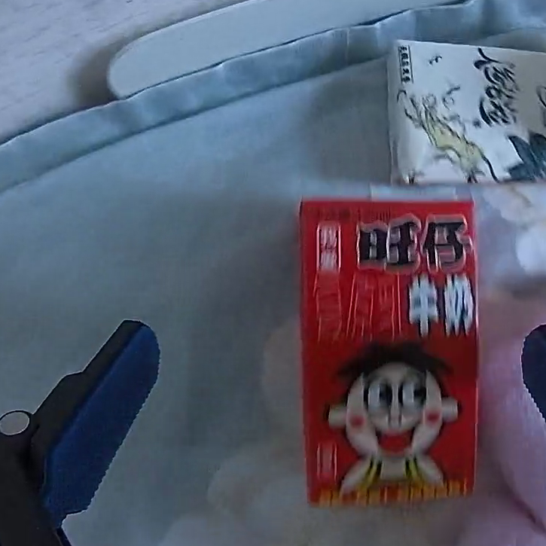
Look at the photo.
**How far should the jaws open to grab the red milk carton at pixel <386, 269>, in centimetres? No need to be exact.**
5 cm

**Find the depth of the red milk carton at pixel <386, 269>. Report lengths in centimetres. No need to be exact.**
12 cm

